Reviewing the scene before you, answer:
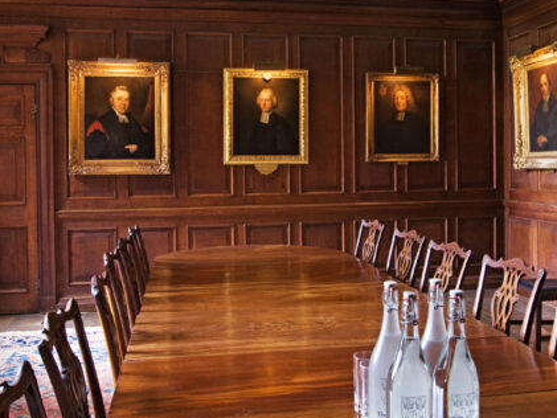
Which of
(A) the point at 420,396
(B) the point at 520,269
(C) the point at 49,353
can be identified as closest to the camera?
(A) the point at 420,396

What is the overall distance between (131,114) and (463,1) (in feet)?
11.6

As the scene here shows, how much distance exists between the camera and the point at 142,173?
6912 mm

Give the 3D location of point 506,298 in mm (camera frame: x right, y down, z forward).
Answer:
(917, 358, 2803)

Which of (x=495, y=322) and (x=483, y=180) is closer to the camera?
(x=495, y=322)

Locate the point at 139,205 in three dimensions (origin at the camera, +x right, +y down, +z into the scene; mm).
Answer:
(-1314, -36, 6954)

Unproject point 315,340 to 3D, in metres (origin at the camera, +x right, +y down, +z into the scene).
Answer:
(0.13, 0.44, 2.41)

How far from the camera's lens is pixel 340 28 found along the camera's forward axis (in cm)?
713

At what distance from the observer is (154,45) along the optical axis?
694cm

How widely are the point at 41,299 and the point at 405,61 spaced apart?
14.0 ft

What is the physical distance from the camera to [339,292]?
3233 millimetres

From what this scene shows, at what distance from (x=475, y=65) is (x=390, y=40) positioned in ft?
3.14

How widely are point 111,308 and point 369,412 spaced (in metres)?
1.37

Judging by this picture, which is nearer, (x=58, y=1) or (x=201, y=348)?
(x=201, y=348)

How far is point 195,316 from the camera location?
9.29 feet

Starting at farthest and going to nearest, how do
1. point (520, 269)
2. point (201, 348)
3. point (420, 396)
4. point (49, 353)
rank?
1. point (520, 269)
2. point (201, 348)
3. point (49, 353)
4. point (420, 396)

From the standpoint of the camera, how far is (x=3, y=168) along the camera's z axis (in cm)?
681

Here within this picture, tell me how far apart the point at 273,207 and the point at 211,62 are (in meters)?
1.54

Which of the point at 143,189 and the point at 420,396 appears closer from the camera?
the point at 420,396

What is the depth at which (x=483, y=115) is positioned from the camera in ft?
24.2

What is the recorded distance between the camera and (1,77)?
6.72 meters

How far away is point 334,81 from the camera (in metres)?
7.17

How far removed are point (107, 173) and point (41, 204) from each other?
2.17 feet
